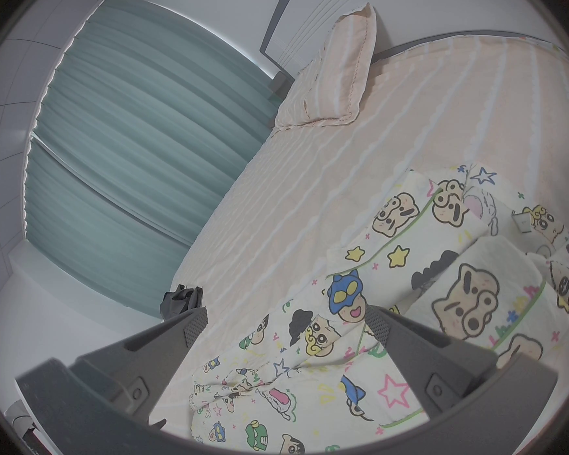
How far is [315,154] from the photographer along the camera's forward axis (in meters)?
0.399

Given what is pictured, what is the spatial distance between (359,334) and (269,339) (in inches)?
5.19

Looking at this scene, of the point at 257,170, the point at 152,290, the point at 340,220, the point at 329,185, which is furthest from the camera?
the point at 152,290

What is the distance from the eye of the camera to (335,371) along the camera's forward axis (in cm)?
11.3

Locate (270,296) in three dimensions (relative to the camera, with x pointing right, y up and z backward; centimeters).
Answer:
(-2.3, -11.6, -27.1)

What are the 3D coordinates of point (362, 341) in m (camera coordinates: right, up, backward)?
(0.070, -0.101, -0.124)

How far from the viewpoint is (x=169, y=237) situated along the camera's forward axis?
59.36 inches

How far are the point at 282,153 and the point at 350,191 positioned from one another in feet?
1.520

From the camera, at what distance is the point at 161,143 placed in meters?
1.129

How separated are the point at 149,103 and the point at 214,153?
0.726m

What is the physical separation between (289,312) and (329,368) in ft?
0.324

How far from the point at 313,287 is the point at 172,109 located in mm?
1629

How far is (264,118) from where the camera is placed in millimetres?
1310

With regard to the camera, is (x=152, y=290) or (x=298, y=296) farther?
(x=152, y=290)

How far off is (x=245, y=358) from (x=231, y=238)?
0.408 m

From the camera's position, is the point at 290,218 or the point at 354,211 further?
the point at 290,218

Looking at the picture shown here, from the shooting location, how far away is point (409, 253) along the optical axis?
12.7cm

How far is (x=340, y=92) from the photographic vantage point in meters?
0.360

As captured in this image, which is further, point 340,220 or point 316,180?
point 316,180

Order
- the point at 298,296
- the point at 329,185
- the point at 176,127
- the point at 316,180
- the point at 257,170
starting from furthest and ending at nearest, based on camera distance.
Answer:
the point at 176,127
the point at 257,170
the point at 316,180
the point at 329,185
the point at 298,296

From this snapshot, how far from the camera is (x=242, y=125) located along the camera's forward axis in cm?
128.2

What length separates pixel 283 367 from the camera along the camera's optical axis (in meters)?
0.166

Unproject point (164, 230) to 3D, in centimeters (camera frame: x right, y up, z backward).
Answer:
(-120.2, -3.4, -146.3)
